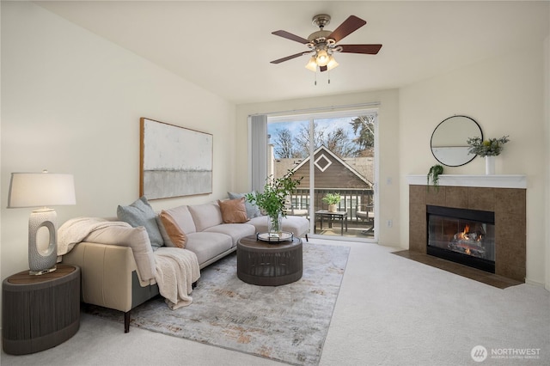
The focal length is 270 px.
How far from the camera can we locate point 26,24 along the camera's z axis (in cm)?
223

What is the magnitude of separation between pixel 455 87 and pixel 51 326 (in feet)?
16.7

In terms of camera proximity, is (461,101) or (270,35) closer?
(270,35)

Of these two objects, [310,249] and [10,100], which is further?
[310,249]

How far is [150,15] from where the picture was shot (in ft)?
8.14

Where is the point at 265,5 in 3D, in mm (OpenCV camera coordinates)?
(-77, -1517, 2324)

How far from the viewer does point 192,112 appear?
432 centimetres

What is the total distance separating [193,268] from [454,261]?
3.53m

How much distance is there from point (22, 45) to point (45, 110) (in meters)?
0.51

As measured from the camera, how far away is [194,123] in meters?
4.37

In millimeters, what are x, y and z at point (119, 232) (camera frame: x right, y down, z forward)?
(-1245, 396, 2182)

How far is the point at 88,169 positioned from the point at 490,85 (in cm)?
479

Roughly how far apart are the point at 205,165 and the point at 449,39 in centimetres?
369

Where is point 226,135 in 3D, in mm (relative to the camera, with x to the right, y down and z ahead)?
(-956, -939, 5352)

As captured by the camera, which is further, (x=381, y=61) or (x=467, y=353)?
(x=381, y=61)

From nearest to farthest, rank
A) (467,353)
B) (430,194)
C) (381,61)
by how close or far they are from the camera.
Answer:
(467,353)
(381,61)
(430,194)

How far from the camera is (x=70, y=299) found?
1982 mm

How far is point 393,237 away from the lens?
186 inches

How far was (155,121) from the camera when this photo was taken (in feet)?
11.5

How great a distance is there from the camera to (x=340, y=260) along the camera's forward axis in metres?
3.83

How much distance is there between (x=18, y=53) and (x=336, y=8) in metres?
2.63

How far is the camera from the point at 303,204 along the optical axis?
547 centimetres

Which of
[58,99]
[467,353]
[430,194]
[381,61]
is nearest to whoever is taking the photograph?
[467,353]
